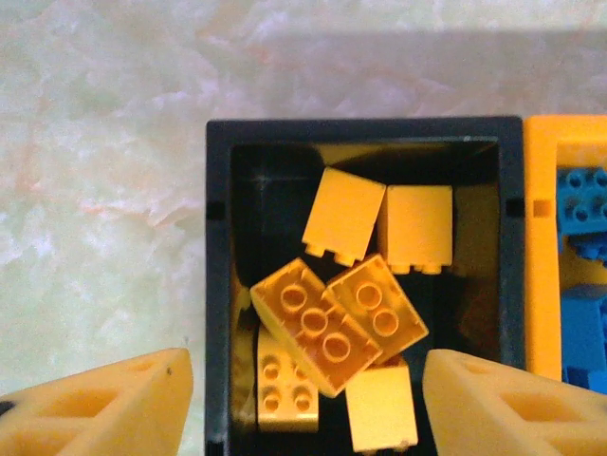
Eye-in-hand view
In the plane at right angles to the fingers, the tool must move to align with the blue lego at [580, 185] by 12.9 centimetres right and 0.4 centimetres up.
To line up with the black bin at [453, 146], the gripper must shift right.
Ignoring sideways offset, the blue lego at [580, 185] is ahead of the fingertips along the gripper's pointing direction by 9.6 centimetres.
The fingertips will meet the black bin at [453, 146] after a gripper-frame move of 5.6 centimetres right, 2.9 centimetres up and 7.5 centimetres forward.
